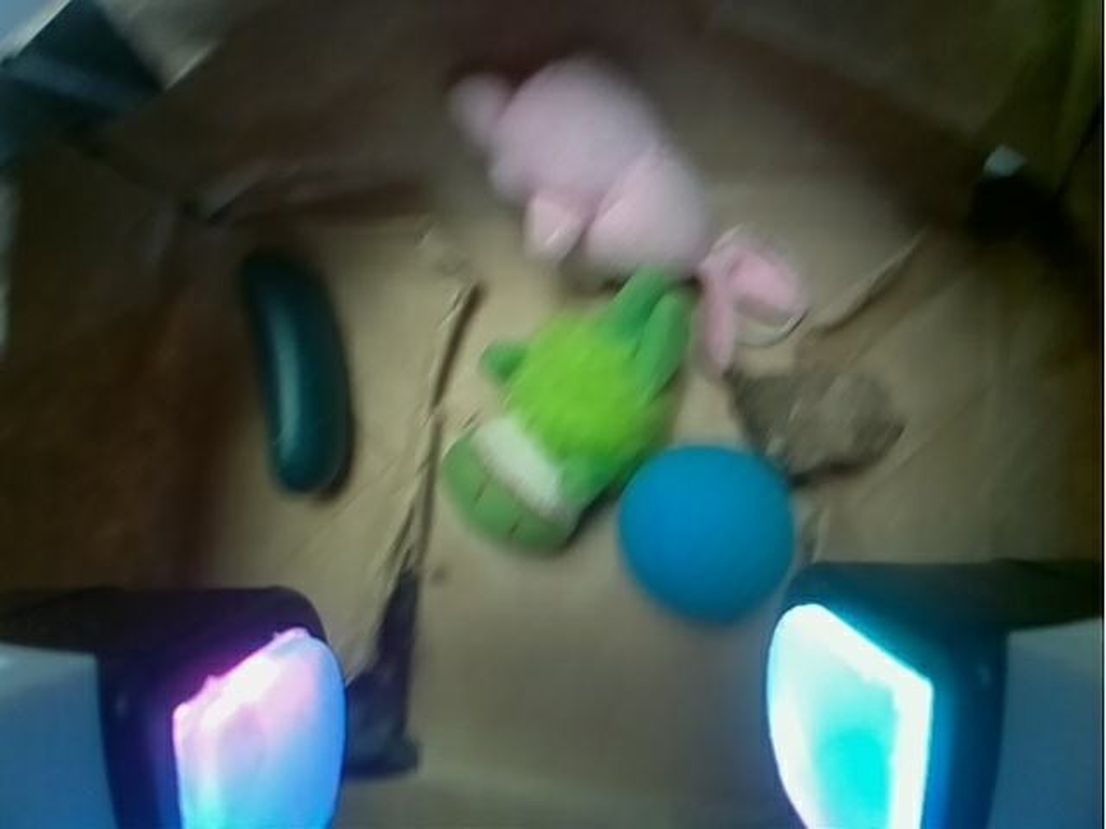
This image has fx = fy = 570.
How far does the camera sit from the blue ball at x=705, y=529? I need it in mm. roughly 123 mm
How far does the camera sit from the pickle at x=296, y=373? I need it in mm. roughly 159 mm
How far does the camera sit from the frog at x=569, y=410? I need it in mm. roughly 135 mm
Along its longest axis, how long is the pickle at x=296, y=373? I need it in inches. roughly 2.9 in
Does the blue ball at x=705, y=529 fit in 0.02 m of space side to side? no
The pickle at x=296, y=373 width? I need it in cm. roughly 2.5 cm
